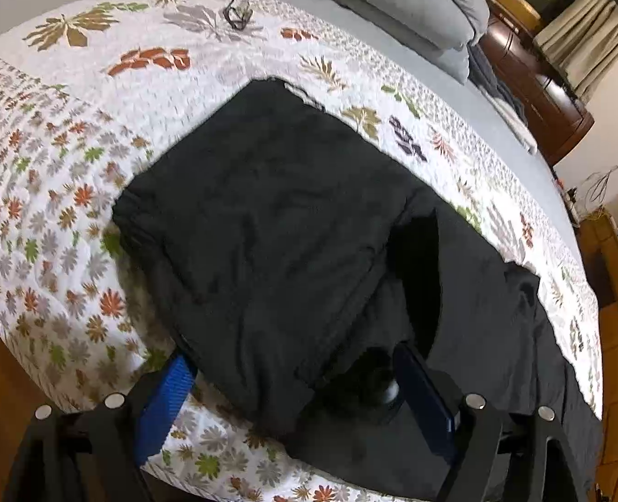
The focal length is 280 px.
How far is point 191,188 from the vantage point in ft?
0.362

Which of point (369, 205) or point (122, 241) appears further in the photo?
point (369, 205)

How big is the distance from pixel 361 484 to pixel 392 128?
37.9 centimetres

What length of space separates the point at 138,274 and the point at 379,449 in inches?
5.98

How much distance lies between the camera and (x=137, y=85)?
0.540ft

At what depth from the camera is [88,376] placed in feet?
0.321

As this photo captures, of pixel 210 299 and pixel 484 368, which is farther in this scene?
pixel 484 368

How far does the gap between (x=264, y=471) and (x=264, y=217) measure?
0.426 feet

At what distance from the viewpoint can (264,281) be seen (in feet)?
0.376

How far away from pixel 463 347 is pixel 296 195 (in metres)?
0.128

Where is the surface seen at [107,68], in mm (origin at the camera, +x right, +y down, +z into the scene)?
(-175, -170, 161)

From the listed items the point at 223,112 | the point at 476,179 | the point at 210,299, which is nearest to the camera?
the point at 210,299

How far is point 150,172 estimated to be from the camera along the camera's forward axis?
0.355 ft

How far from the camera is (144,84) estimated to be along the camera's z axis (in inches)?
6.64

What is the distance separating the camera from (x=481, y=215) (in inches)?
14.97

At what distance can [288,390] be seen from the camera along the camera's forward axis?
0.108 m

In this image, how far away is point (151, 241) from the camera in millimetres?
95

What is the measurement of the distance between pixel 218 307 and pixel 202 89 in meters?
0.193

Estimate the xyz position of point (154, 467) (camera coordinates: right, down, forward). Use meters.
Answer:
(-0.079, 0.110, 0.095)

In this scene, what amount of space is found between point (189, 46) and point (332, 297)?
298mm

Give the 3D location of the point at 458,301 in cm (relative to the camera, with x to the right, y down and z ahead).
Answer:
(8.9, 2.8, 14.7)

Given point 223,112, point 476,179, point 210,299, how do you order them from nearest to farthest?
point 210,299
point 223,112
point 476,179
